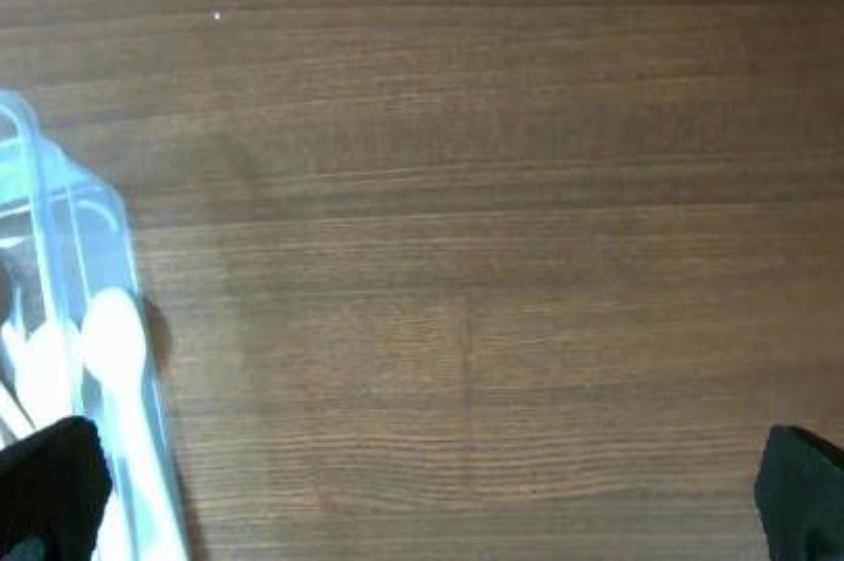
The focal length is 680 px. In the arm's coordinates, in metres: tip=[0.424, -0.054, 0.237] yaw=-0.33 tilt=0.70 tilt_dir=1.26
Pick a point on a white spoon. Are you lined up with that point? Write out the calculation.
White spoon: at (111, 327)
Where the gripper would land if lowered vertically: (442, 413)
Offset right in the image ≈ -0.169 m
Offset up in the image ≈ 0.042 m
Image right, in the arm's axes = (cos(yaw), sin(yaw)) = (cos(-0.33), sin(-0.33)) = (0.946, -0.324)
Image up, in the arm's axes = (-sin(yaw), cos(yaw)) = (0.324, 0.946)
Move = offset right · image right + offset up · image up = -0.169 · (0.946, -0.324) + 0.042 · (0.324, 0.946) = (-0.146, 0.094) m
Goal = tip + move = (0.424, -0.054) + (-0.146, 0.094) = (0.278, 0.040) m
Distance to move = √((-0.146)² + 0.094²) = 0.174 m
Lined up (within 0.02 m)? 0.174 ≥ 0.02, so no
